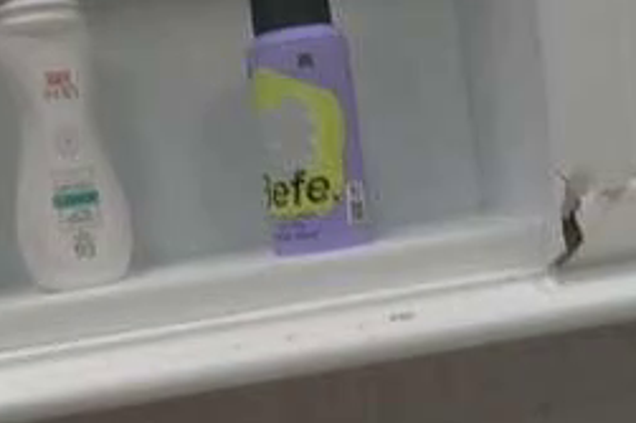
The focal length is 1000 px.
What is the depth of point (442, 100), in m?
0.505
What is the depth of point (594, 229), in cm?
40.4
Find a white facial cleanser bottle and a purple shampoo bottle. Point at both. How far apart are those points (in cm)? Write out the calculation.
White facial cleanser bottle: pixel (54, 110), depth ≈ 41.5 cm
Purple shampoo bottle: pixel (307, 110), depth ≈ 41.8 cm
Difference across the image ≈ 10.6 cm
Depth difference = 41.8 − 41.5 = 0.3 cm
Distance = √(difference across the image² + depth difference²) = √(10.6² + 0.3²) = 10.6 cm
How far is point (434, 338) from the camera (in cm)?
39.6
